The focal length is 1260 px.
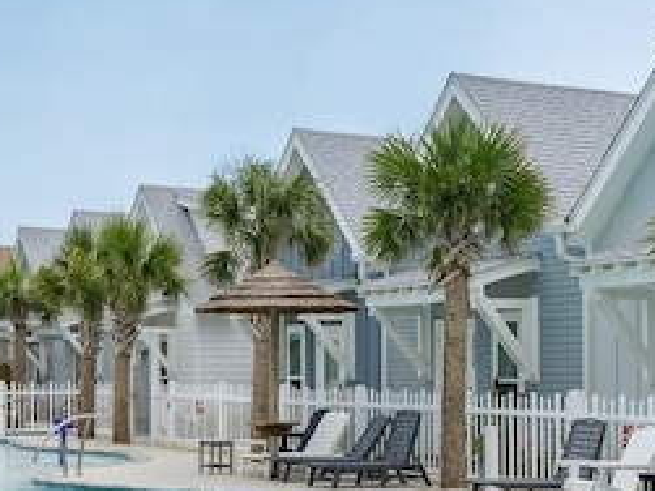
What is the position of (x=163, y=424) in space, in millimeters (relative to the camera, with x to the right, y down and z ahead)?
(-3504, 3807, 26383)

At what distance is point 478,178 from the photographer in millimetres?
15833

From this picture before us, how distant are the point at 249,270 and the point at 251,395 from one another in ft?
7.47

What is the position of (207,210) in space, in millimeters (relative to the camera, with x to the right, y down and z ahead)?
(-2093, -601, 21849)

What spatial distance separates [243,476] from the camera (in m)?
18.4

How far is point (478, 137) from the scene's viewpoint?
16.1m

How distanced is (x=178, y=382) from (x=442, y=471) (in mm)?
11991

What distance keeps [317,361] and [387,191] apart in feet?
30.4

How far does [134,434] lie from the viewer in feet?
91.4

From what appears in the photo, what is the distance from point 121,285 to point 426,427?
23.7 feet

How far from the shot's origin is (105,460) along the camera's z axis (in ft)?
74.6

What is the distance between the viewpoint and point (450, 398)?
1650cm

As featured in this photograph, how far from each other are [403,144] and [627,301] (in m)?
4.21

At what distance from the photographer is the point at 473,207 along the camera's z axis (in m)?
16.0

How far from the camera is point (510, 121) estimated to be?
824 inches

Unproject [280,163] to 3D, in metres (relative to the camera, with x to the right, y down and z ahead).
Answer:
(-0.96, -1.64, 25.53)

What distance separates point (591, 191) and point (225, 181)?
6557 millimetres

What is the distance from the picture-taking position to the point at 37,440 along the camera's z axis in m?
26.2
